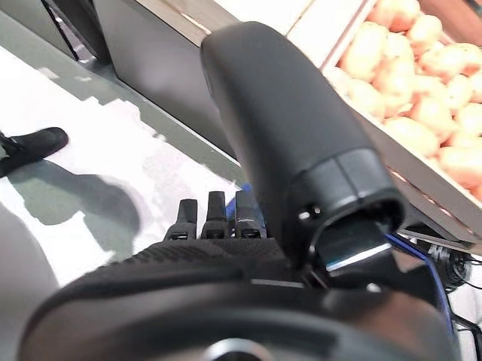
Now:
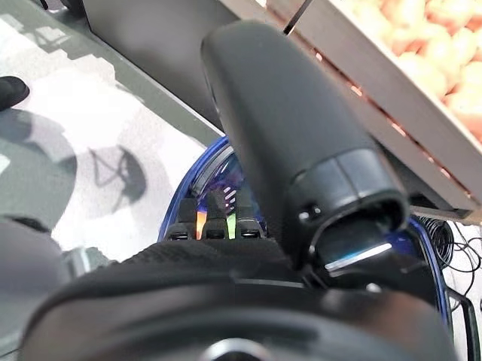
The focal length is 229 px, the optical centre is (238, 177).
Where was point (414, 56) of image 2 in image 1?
[406, 119]
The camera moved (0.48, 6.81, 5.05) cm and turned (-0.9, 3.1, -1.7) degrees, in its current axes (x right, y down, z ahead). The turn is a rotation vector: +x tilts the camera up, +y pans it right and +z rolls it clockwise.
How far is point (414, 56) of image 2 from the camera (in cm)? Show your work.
Match in image 1: (406, 119)
Lens distortion: small
Corrected for the turn = (406, 119) rotated by (0.9, -3.1, 1.7) degrees = (390, 122)
Parallax in y = 122 - 56 = 66 px
Pixels from centre = 122 - 177 = -55 px
Depth = (focal length * move down - pixels from centre * move ahead) / parallax = (229 * 6.81 - (-55) * 5.05) / 66 = (1559.49 - (-277.75)) / 66 = 1837.24 / 66 = 27.8 cm
